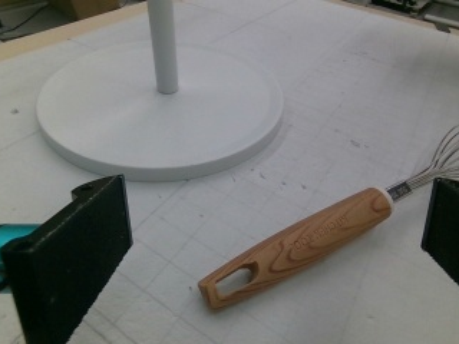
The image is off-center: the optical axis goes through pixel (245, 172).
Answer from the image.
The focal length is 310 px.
Estimate the camera-relative 3D coordinates of the wooden handle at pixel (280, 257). Units: millimeters. Axes: x forward, y left, z up. [162, -18, -44]
